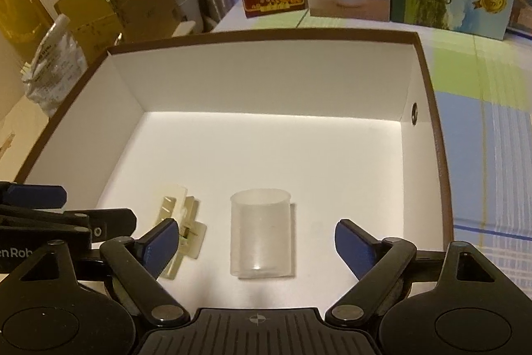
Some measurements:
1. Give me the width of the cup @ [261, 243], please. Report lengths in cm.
5
